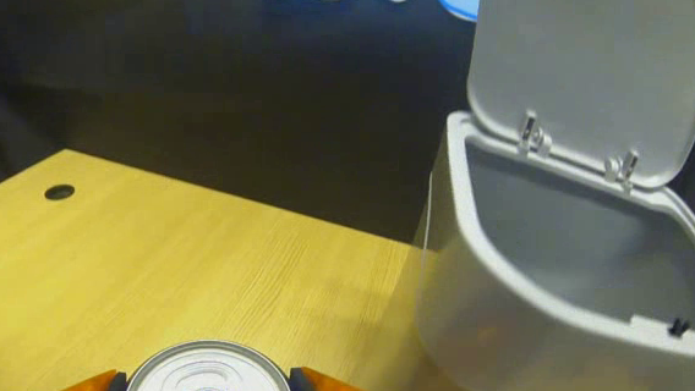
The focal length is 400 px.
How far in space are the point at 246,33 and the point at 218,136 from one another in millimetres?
180

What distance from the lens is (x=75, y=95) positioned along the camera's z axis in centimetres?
54.3

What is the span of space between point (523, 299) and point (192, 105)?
0.53m

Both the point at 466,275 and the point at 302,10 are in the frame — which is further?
the point at 302,10

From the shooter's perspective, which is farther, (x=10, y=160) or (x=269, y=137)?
(x=10, y=160)

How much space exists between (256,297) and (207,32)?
387 millimetres

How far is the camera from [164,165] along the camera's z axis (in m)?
0.60

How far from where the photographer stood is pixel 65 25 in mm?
459

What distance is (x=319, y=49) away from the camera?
44.2 centimetres

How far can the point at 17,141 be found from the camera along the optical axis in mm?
578

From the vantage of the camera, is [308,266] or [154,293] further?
[308,266]

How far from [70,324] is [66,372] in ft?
0.23

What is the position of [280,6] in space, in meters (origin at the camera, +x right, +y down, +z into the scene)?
(-0.060, -0.258, 0.418)

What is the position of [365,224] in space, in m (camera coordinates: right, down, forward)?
(0.027, 0.047, 0.575)

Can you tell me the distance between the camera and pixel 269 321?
39.5 centimetres

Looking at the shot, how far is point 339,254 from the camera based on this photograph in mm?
524

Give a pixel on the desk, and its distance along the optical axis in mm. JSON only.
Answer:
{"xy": [55, 286], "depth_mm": 346}

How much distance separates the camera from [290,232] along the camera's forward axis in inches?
21.40

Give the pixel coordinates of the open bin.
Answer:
(572, 310)
